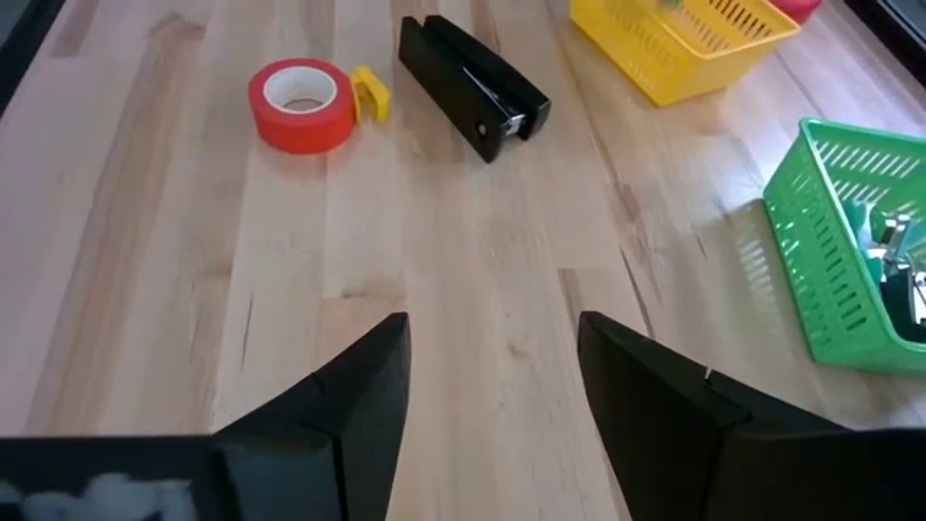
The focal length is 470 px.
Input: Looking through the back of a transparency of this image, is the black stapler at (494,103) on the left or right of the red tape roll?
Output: Left
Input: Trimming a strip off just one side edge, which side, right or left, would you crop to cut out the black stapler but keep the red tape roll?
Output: Right
